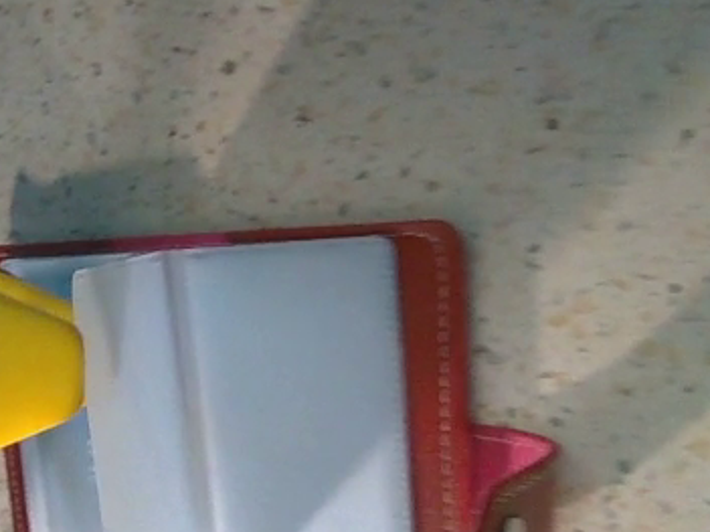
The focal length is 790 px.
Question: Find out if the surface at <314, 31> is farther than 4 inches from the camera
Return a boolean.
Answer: True

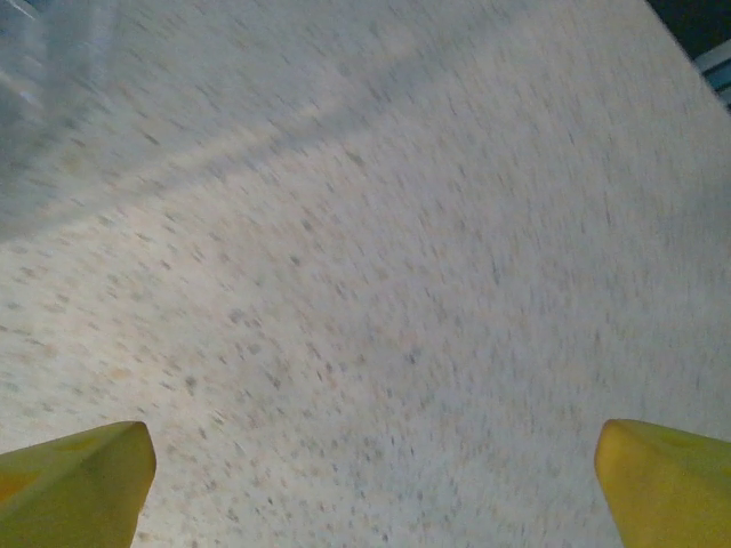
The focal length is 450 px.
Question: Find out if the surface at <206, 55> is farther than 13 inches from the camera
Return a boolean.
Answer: False

